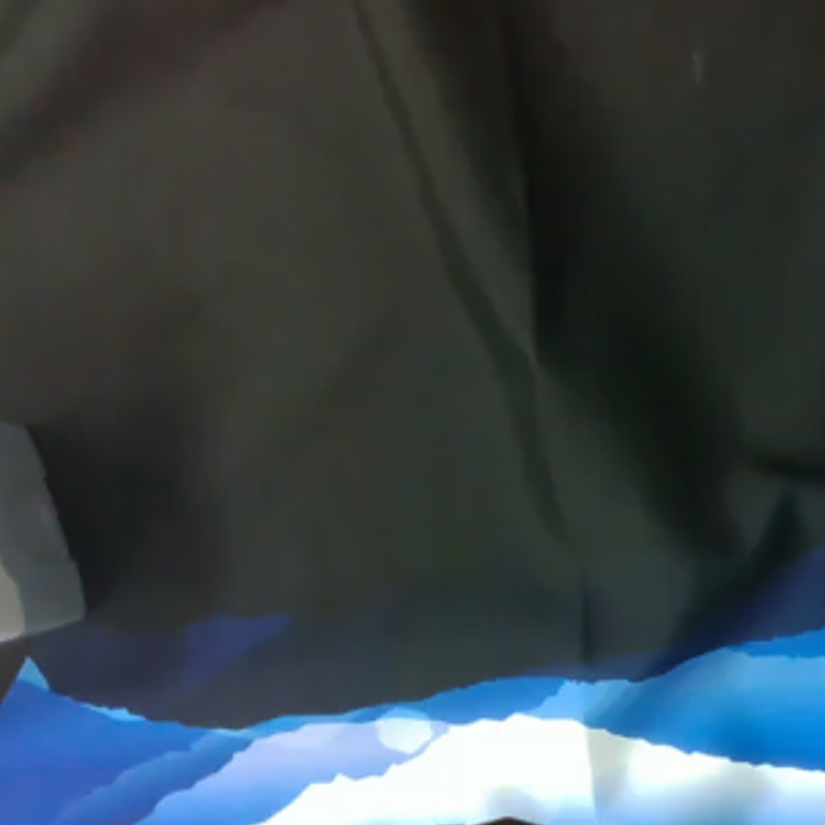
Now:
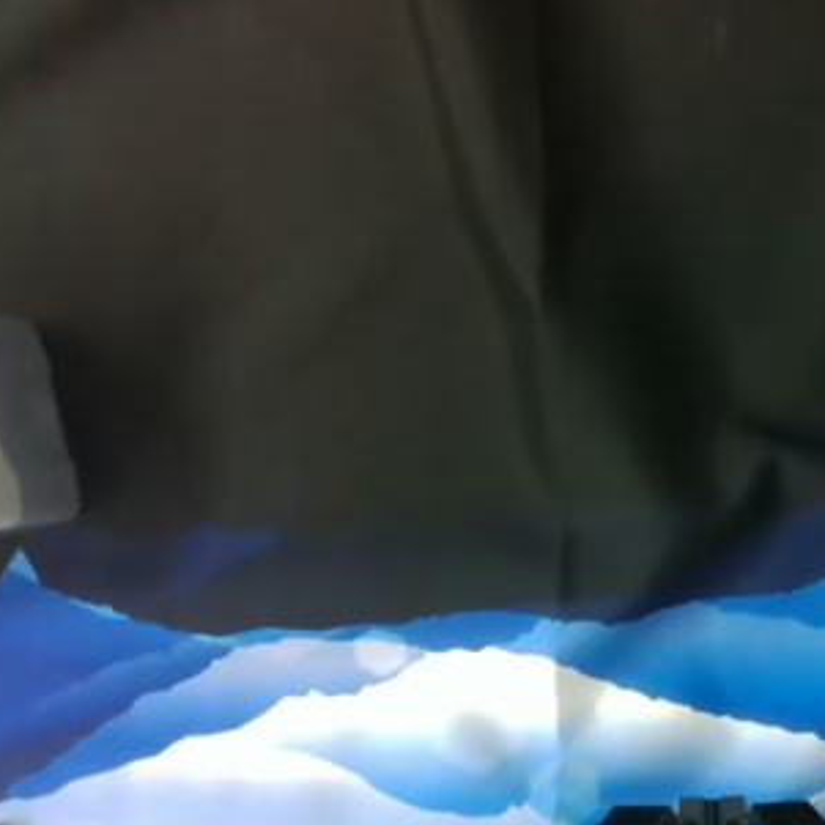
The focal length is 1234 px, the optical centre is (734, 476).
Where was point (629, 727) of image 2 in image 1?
[663, 785]
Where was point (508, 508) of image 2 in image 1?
[522, 570]
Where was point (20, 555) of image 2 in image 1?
[29, 663]
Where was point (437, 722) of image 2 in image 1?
[468, 797]
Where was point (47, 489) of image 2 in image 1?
[50, 594]
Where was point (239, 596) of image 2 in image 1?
[255, 685]
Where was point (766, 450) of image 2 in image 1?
[782, 488]
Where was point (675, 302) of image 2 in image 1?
[675, 344]
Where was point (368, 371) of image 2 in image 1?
[367, 443]
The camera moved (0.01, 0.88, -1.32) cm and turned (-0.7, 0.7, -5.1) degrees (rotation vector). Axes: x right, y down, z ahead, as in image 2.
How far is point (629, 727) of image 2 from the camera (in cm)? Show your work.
Same point in image 1: (663, 785)
Lens distortion: small
Without the rotation = (663, 785) rotated by (0.7, -0.7, 5.1) degrees = (622, 761)
Parallax in y = 761 − 727 = 34 px
Pixels from centre = 761 − 476 = 285 px
Depth = (focal length × move down − pixels from centre × move ahead) ÷ parallax = (1234 × 0.88 − 285 × (-1.32)) ÷ 34 = (1085.92 − (-376.2)) ÷ 34 = 1462.12 ÷ 34 = 43.0 cm
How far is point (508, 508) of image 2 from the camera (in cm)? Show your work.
Same point in image 1: (522, 570)
Lens distortion: small
Without the rotation = (522, 570) rotated by (0.7, -0.7, 5.1) degrees = (500, 535)
Parallax in y = 535 − 508 = 27 px
Pixels from centre = 535 − 476 = 59 px
Depth = (focal length × move down − pixels from centre × move ahead) ÷ parallax = (1234 × 0.88 − 59 × (-1.32)) ÷ 27 = (1085.92 − (-77.88)) ÷ 27 = 1163.8 ÷ 27 = 43.1 cm
